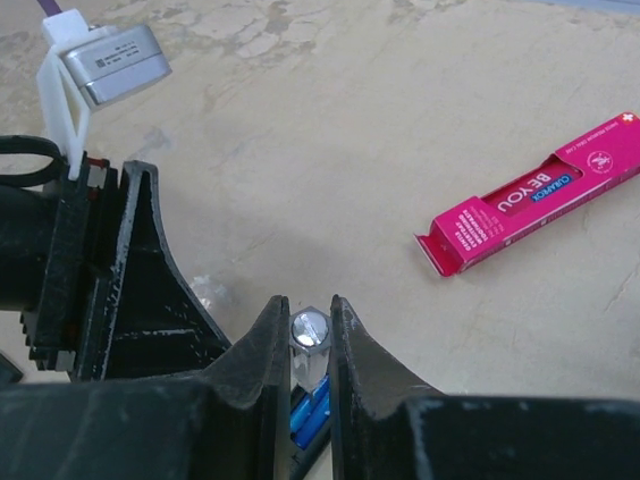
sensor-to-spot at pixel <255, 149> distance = 0.39 m.
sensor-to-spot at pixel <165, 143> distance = 0.41 m.
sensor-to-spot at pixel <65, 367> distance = 0.18 m.
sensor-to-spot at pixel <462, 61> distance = 0.40 m.
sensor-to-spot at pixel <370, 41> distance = 0.42 m.
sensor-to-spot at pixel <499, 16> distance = 0.41 m.
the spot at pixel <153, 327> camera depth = 0.21 m.
